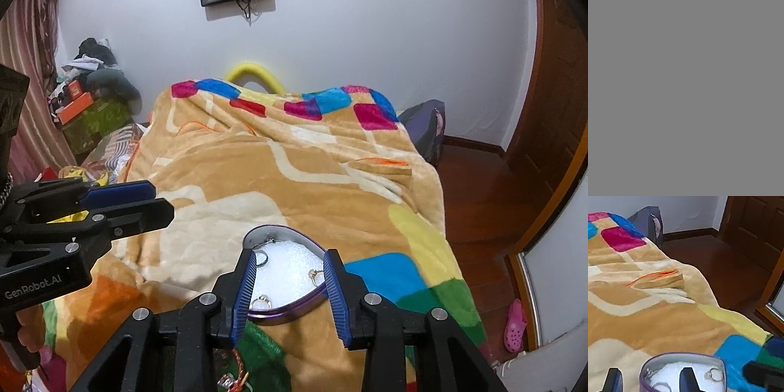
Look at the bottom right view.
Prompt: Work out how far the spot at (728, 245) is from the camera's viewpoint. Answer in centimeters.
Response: 218 centimeters.

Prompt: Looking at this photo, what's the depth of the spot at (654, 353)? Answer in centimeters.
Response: 28 centimeters.

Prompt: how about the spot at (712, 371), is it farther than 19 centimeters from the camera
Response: Yes.

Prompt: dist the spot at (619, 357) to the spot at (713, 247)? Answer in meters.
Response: 1.90 meters.

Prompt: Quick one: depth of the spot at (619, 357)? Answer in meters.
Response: 0.27 meters.

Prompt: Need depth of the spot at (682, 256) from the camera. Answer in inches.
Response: 70 inches.

